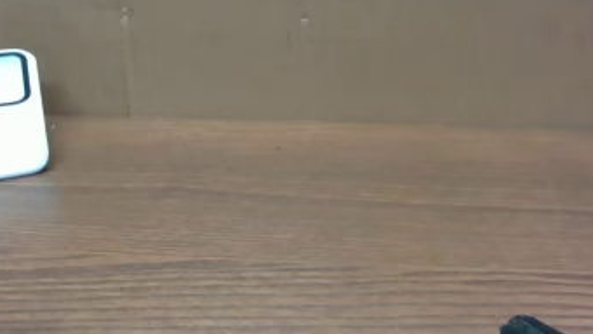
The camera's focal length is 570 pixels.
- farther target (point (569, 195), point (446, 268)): point (569, 195)
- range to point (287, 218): 46.3 centimeters
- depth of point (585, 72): 62.3 centimeters
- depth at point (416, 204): 49.3 centimeters
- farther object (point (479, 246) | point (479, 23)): point (479, 23)
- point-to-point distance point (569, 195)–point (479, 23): 19.3 centimeters
